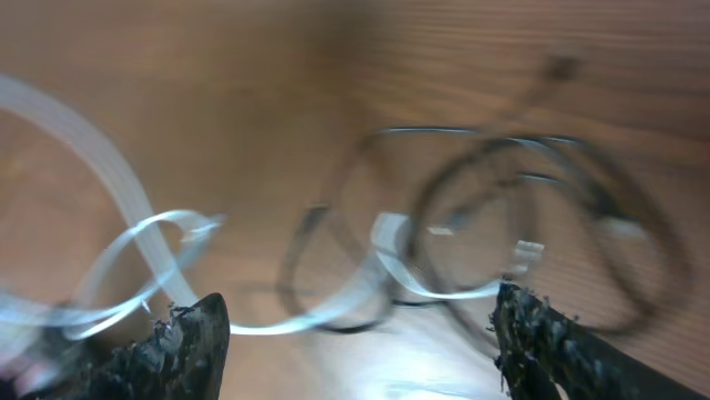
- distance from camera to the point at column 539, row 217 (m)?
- about 0.264 m
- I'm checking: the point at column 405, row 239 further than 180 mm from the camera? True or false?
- true
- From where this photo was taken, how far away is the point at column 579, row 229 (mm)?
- about 250 mm
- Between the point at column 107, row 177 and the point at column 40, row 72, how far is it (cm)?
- about 41.4 cm
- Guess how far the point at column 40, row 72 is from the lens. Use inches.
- about 29.8 in
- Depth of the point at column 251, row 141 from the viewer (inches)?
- about 16.5 in
